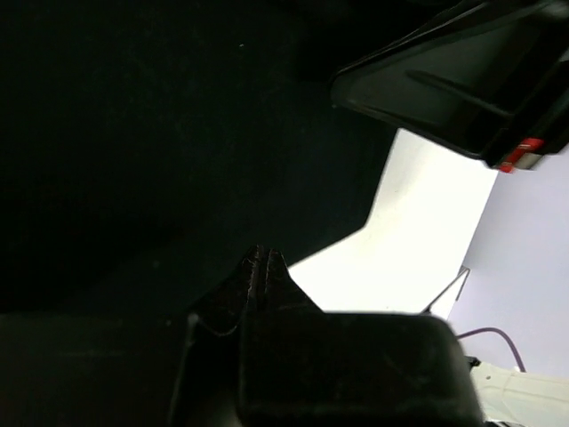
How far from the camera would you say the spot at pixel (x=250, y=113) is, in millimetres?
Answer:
The camera is 161 mm from the spot at pixel (x=250, y=113).
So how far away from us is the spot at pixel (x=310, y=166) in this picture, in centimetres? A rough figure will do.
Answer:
That's 21 cm.
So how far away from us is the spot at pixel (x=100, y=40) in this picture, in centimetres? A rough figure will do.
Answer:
Roughly 11 cm.
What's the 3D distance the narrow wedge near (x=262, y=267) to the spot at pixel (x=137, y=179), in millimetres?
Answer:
I get 61 mm.
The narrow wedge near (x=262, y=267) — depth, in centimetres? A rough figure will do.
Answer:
Looks like 12 cm.
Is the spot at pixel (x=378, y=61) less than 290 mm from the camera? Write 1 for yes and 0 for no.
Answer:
1
